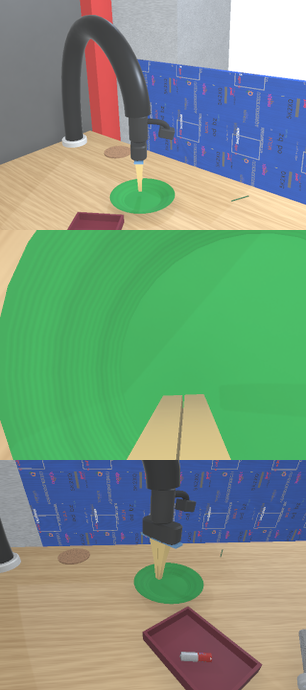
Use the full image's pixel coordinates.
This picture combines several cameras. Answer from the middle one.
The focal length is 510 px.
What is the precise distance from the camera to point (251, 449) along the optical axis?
183 millimetres

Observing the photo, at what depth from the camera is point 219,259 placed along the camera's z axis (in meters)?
0.163

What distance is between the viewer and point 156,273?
0.543ft

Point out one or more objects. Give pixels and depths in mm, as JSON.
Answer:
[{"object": "plate", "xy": [272, 317], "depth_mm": 167}]

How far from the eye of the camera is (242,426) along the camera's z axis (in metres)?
0.180

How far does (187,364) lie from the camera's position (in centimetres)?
17.5

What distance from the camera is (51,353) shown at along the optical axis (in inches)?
6.60
